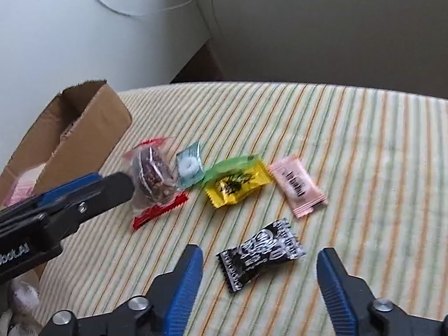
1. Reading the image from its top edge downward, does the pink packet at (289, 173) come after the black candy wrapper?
No
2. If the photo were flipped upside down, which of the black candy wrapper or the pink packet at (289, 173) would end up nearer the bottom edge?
The pink packet
